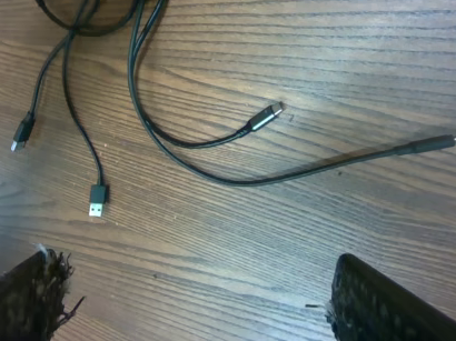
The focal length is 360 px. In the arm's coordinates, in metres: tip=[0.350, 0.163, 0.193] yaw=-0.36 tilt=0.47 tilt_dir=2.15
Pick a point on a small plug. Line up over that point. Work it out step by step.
Small plug: at (25, 128)
Spot straight below the gripper: (304, 147)
Error right in the picture: about -0.293 m
Error up in the picture: about -0.001 m
Picture right, in the arm's axes = (cos(yaw), sin(yaw)) = (cos(-0.36), sin(-0.36)) = (0.936, -0.352)
Picture up, in the arm's axes = (-sin(yaw), cos(yaw)) = (0.352, 0.936)
Move = error right * picture right + error up * picture up = -0.293 * (0.936, -0.352) + (-0.001) * (0.352, 0.936) = (-0.275, 0.102) m
New position = tip + move = (0.350, 0.163) + (-0.275, 0.102) = (0.075, 0.265) m
Distance to move = sqrt((-0.275)^2 + 0.102^2) = 0.293 m
Lined up before the move (within 0.02 m)? 0.293 >= 0.02, so no
